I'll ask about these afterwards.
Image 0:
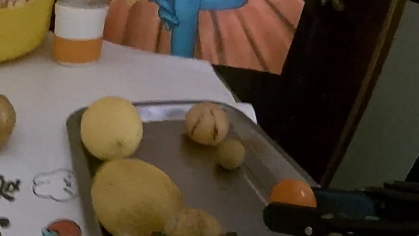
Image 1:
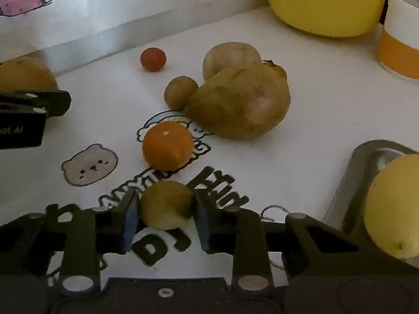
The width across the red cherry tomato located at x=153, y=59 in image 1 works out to 26 millimetres.
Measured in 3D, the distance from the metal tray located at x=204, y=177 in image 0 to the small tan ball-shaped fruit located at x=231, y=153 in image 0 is 35 millimetres.
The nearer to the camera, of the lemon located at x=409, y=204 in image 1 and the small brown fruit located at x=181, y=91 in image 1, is the lemon.
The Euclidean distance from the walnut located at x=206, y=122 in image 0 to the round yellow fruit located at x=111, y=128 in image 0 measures 100 millimetres.
